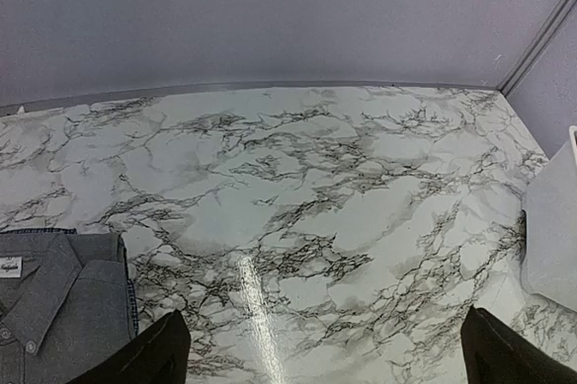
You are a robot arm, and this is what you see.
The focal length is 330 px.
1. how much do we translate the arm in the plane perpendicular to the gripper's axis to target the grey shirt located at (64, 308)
242 mm left, then 132 mm down.
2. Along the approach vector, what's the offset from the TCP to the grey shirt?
Roughly 85 mm.
